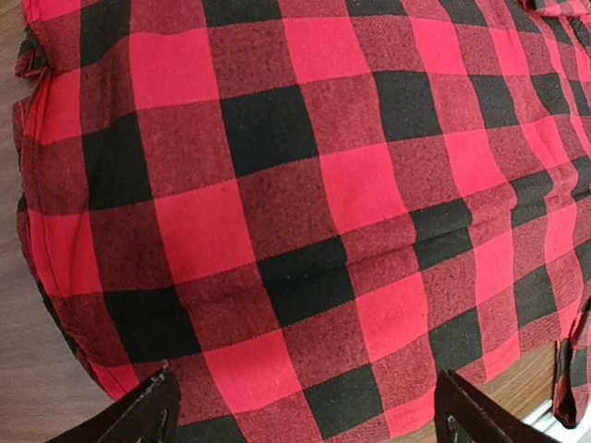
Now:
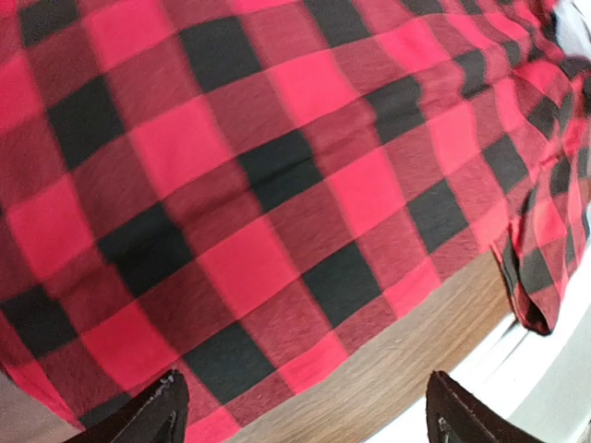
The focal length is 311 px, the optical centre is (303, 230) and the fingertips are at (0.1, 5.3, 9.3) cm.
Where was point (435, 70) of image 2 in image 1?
[562, 170]
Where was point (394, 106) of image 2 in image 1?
[531, 197]
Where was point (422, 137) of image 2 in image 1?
[539, 227]
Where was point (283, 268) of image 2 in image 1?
[420, 322]
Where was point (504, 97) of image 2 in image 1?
out of view
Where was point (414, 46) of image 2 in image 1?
[547, 143]
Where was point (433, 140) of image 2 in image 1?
[545, 231]
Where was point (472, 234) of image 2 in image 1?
[556, 319]
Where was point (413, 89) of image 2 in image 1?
[547, 185]
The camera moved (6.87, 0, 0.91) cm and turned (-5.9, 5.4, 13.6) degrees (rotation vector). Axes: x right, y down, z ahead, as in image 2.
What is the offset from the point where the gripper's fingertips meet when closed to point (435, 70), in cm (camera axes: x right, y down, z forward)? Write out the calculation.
In image 1: (562, 170)
Lens distortion: too large to triangulate
Depth by eye ≈ 17.0 cm
Right of the camera ≈ 8.5 cm
Down from the camera ≈ -10.3 cm
Offset = (right, down, depth) - fingertips = (8.5, -10.3, 17.0) - (0.1, 5.3, 9.3) = (8.4, -15.6, 7.7) cm
Between the fingers? no
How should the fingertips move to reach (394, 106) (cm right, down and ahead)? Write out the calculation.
In image 1: (531, 197)
Lens distortion: too large to triangulate
Depth by eye ≈ 16.5 cm
Right of the camera ≈ 5.3 cm
Down from the camera ≈ -7.2 cm
Offset = (right, down, depth) - fingertips = (5.3, -7.2, 16.5) - (0.1, 5.3, 9.3) = (5.2, -12.5, 7.2) cm
Between the fingers? no
